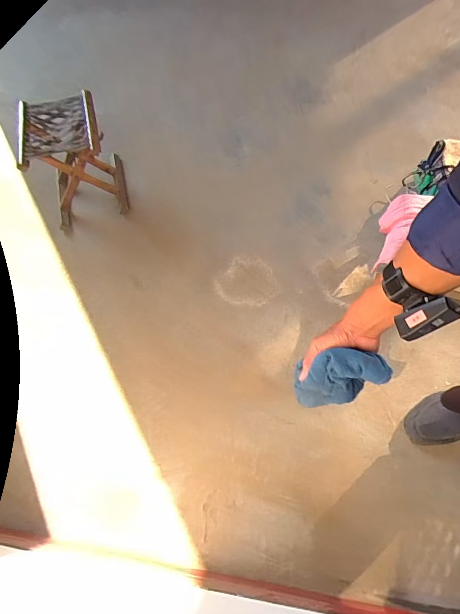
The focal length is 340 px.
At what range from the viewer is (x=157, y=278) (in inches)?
41.64

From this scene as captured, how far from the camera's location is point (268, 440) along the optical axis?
0.833 m

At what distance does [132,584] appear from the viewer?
1.993ft

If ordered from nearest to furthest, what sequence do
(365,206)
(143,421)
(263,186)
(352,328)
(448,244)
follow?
1. (448,244)
2. (352,328)
3. (143,421)
4. (365,206)
5. (263,186)

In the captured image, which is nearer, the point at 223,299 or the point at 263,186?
the point at 223,299

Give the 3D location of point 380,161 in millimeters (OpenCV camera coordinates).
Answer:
(557, -538, 1271)

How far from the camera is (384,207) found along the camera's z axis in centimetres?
114.3

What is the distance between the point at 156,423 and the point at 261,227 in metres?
0.662

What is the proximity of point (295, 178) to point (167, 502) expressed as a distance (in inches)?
45.46

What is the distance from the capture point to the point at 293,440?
830mm

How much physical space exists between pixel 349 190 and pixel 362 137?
13.25 inches

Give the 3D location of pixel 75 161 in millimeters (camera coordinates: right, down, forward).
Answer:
(-514, -482, 1141)

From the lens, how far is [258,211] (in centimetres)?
113.2

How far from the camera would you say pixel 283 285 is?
1.022 m

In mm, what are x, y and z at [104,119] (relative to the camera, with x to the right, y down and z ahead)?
(-552, -822, 1508)

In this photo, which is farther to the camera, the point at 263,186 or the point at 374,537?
the point at 263,186

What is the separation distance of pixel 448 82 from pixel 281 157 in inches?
32.41

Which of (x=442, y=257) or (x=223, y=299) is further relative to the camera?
(x=223, y=299)

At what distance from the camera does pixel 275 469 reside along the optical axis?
2.631ft

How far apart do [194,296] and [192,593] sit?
679 millimetres

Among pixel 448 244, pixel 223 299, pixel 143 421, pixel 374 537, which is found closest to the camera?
pixel 448 244

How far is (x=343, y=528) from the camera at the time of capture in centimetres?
73.7

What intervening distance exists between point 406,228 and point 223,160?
2.435ft
